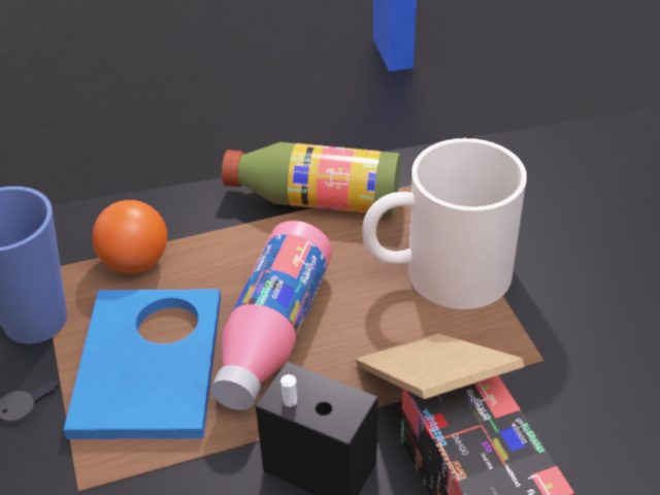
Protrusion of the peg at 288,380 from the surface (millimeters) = 19
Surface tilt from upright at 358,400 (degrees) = 90
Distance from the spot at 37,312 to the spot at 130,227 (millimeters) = 92
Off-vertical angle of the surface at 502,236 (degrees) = 0
